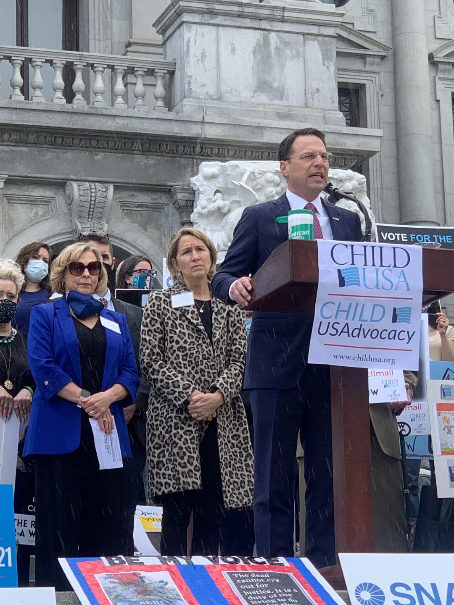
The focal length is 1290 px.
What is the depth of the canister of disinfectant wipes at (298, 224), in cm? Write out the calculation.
Edges: (300, 208), (300, 239)
Physical size: about 12.4 cm
Size in the image = 239 - 208 = 31 px
Depth = focal length * physical size / size in the image = 1290 * 12.4 / 31 = 516.0 cm
